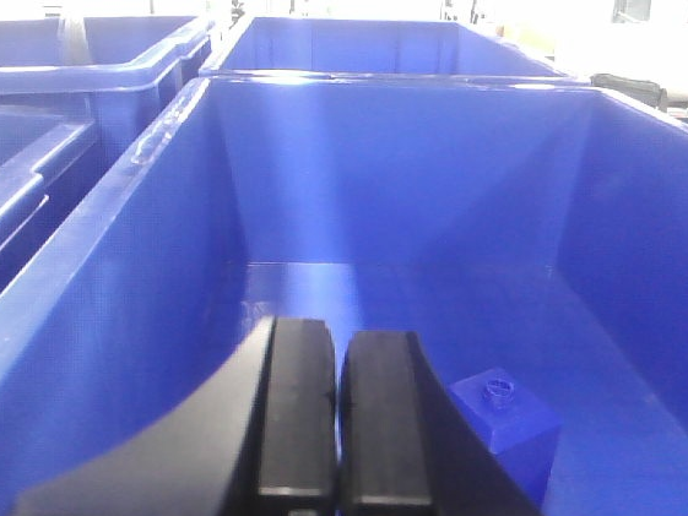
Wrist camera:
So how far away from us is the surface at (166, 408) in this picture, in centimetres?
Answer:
33.3
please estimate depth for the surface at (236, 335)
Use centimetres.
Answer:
45.8
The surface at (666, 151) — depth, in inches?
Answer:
16.5
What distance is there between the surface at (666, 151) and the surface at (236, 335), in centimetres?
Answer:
32.9
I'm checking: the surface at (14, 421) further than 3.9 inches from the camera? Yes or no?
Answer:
yes
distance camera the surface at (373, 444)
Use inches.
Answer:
3.4
